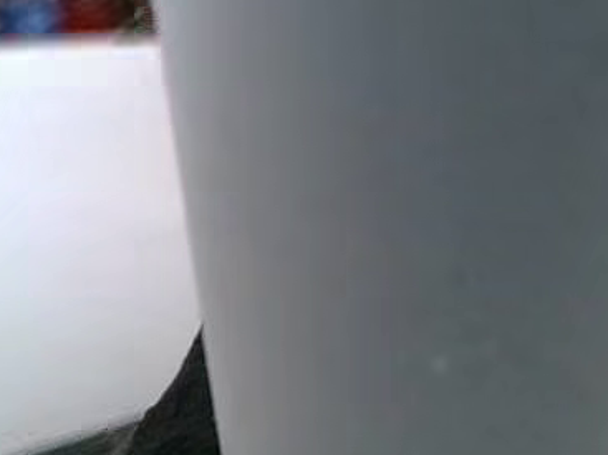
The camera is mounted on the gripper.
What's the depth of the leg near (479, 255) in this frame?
0.045 m
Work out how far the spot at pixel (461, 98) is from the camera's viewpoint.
0.041 m
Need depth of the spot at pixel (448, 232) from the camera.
0.045 m
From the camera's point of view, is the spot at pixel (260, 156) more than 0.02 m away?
yep
